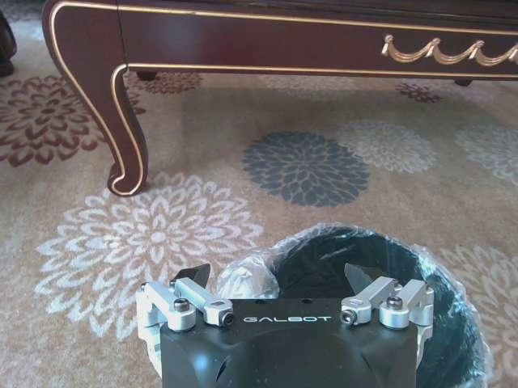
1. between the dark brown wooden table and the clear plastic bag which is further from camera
dark brown wooden table
